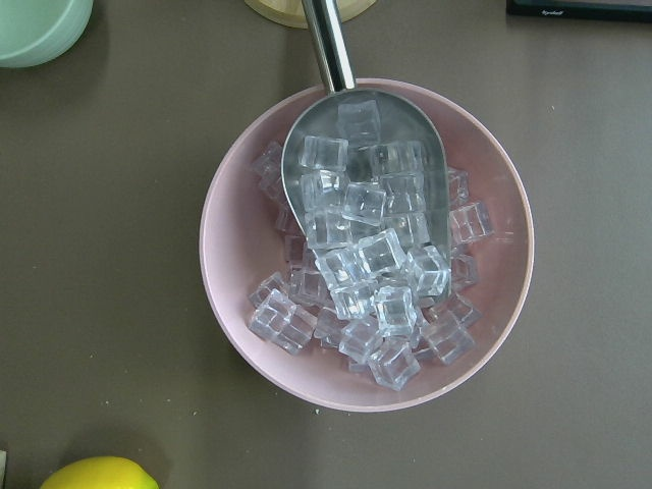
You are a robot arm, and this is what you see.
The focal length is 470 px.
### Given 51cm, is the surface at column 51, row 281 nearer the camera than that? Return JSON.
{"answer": true}

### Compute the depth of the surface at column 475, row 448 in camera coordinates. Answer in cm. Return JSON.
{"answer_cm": 36.7}

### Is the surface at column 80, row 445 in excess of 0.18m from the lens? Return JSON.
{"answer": true}

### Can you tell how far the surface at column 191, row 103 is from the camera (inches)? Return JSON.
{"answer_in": 15.5}

